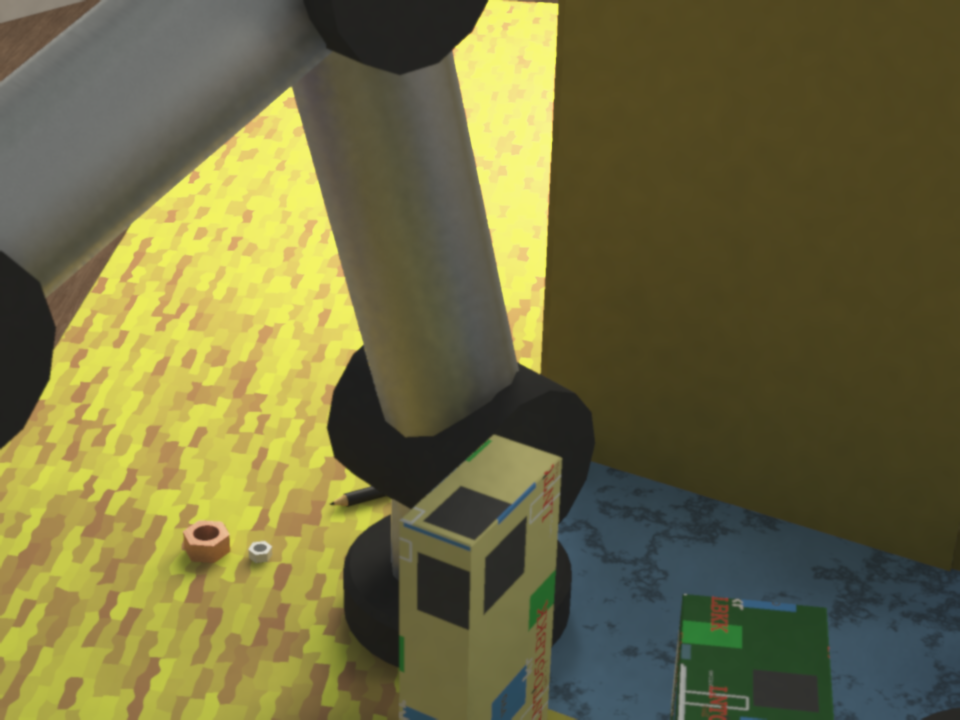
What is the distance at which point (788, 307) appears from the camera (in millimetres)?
1096

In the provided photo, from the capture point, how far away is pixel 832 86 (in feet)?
3.341

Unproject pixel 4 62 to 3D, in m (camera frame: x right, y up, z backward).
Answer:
(-1.162, 0.727, -4.361)

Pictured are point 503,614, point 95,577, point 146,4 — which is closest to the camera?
point 146,4

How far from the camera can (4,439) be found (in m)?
0.733

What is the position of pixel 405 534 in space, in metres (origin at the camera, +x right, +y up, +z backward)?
(-0.035, -0.082, -0.838)

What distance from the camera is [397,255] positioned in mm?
883

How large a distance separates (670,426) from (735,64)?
0.258 metres

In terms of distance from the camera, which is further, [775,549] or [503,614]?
[775,549]

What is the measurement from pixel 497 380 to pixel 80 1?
13.312ft

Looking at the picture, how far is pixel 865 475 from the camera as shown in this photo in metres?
1.124

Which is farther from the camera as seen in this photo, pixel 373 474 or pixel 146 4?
pixel 373 474

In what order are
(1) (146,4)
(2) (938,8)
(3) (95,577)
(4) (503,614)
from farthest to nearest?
(3) (95,577)
(2) (938,8)
(4) (503,614)
(1) (146,4)

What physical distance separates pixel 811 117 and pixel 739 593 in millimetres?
294

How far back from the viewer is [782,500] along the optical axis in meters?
1.163

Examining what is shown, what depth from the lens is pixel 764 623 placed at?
0.819 m

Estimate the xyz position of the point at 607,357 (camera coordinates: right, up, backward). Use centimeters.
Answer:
(8.4, 0.2, -117.8)

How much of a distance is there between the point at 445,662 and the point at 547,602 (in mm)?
82

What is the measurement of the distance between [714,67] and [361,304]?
0.905ft

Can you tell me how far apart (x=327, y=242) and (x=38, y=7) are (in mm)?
3424

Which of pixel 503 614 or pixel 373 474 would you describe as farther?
pixel 373 474

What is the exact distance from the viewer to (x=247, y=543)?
113.4 centimetres

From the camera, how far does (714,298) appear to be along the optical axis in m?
1.119
